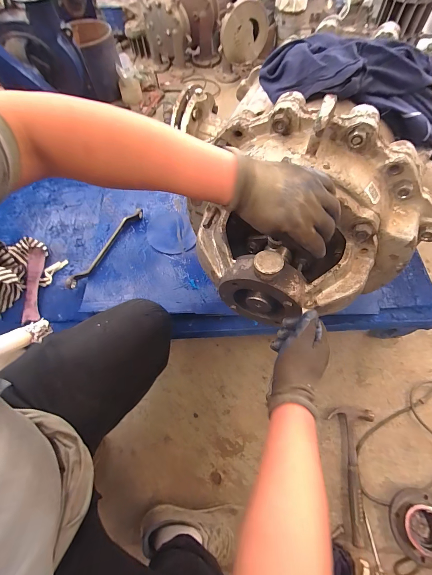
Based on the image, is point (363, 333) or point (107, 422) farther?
point (363, 333)

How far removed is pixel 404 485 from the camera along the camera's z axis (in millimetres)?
730

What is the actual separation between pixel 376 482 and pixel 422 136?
839mm

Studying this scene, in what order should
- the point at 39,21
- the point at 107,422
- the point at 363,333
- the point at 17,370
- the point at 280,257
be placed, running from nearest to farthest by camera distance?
the point at 280,257 → the point at 17,370 → the point at 107,422 → the point at 363,333 → the point at 39,21

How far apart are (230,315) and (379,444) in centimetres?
57.1

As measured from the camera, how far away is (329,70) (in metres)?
0.453

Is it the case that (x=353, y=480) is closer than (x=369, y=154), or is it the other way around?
(x=369, y=154)

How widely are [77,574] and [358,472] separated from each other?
2.220 feet

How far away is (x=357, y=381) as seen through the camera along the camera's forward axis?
865 millimetres

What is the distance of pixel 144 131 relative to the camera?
0.975 feet

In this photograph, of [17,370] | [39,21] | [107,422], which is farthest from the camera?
[39,21]

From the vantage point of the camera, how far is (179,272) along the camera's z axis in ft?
2.640

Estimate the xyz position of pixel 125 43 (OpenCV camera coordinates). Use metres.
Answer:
(-0.579, -1.568, 1.761)

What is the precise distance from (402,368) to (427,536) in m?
0.414

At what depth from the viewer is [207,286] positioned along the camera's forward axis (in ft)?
2.581

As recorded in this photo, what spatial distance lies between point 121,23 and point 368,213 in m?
2.212

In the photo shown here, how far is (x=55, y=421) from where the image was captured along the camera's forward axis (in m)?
0.463

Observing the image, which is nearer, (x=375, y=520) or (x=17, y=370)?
(x=17, y=370)

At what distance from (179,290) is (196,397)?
0.353m

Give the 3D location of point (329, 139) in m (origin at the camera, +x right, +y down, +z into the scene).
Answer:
(0.178, -0.231, 0.428)

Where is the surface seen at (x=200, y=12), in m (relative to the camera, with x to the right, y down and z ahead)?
(-0.086, -1.536, 1.531)

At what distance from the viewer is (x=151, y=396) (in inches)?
34.18

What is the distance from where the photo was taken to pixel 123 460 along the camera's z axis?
0.792 m
